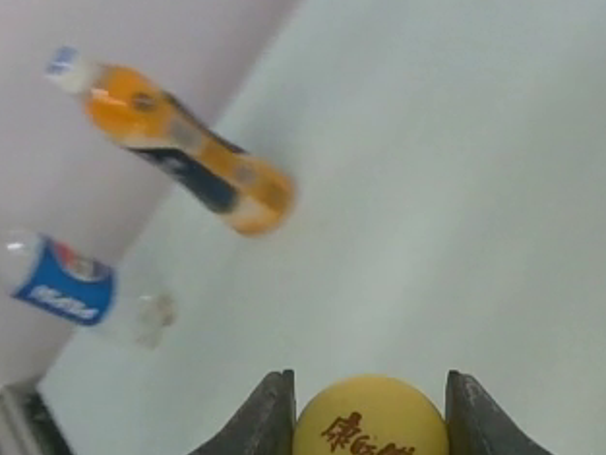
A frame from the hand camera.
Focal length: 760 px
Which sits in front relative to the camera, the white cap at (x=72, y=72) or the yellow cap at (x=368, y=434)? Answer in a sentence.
The yellow cap is the nearer one.
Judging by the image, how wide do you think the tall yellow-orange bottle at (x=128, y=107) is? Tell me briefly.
roughly 4.8 cm
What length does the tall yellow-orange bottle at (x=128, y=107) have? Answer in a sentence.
It's 22.1 cm long.
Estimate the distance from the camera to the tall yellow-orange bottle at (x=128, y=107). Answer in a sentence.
The camera is 54.7 cm from the tall yellow-orange bottle at (x=128, y=107).
